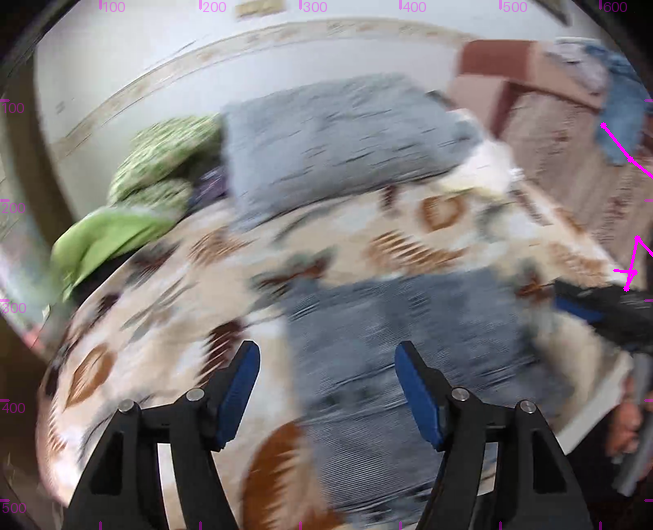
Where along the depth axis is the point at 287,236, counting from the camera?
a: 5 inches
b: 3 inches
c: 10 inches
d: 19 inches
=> d
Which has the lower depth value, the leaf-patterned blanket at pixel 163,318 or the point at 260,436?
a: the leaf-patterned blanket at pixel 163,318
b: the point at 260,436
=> b
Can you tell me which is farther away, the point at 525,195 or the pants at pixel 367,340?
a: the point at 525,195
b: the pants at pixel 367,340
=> a
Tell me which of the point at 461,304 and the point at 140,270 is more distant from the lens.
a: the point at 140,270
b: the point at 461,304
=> a
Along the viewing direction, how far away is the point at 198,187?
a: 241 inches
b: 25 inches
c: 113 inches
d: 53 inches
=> b
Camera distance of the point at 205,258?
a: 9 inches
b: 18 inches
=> b
